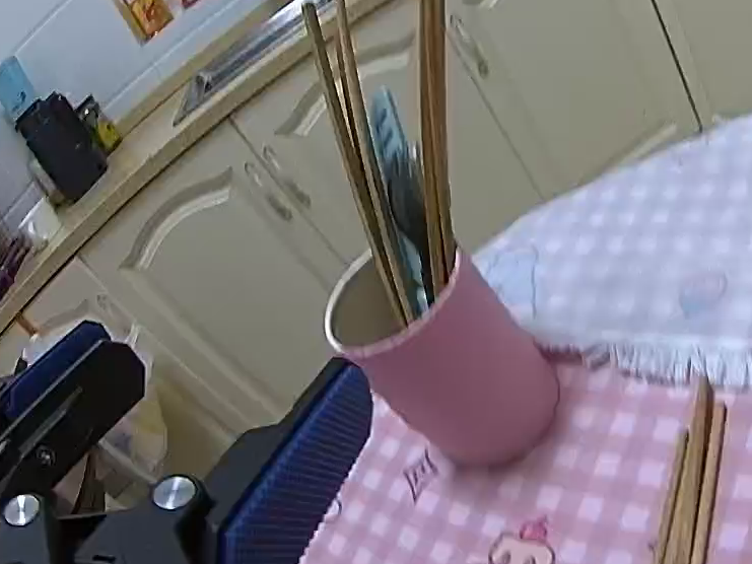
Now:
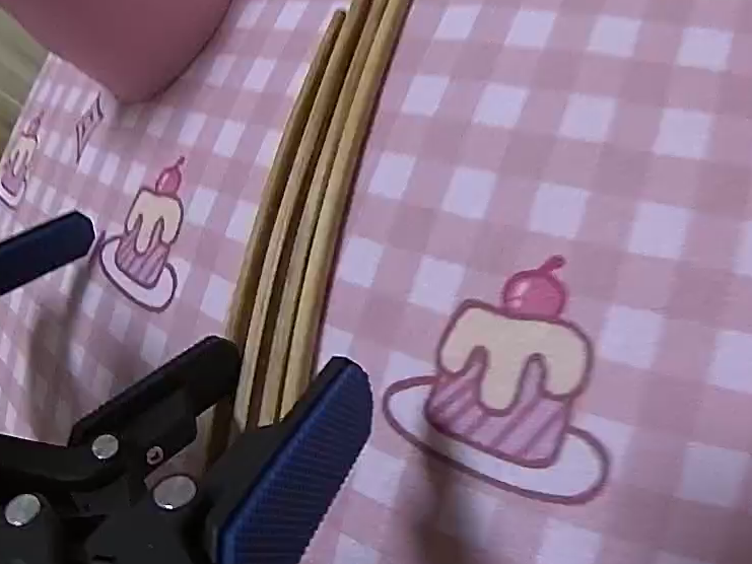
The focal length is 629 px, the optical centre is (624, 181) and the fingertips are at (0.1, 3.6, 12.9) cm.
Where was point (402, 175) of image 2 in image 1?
[740, 535]
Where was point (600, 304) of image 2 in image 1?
out of view
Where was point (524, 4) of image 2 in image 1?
out of view
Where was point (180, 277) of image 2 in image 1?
out of view
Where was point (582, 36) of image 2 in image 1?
out of view
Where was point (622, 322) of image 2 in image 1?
out of view
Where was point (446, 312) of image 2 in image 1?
out of view
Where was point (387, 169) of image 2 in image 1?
[729, 532]
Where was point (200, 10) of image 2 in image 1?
[539, 410]
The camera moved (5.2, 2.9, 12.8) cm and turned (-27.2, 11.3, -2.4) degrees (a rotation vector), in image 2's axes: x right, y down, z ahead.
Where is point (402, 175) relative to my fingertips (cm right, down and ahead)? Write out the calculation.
In image 1: (740, 535)
Lens distortion: too large to triangulate
Depth ≈ 15.7 cm
Right of the camera ≈ -5.8 cm
Down from the camera ≈ -0.2 cm
Offset = (right, down, depth) - fingertips = (-5.8, -0.2, 15.7) - (0.1, 3.6, 12.9) = (-5.9, -3.8, 2.8) cm
Between the fingers? no
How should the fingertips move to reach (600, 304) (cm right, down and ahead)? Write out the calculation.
In image 1: out of view, so can't triangulate
Depth ≈ 13.4 cm
Right of the camera = (x - centre x) × depth / focal length = (600 - 624) × 13.4 / 629 = -0.5 cm
Down from the camera = (y - centre y) × depth / focal length = (304 - 181) × 13.4 / 629 = 2.6 cm
Offset = (right, down, depth) - fingertips = (-0.5, 2.6, 13.4) - (0.1, 3.6, 12.9) = (-0.6, -1.0, 0.5) cm
Between the fingers? maybe
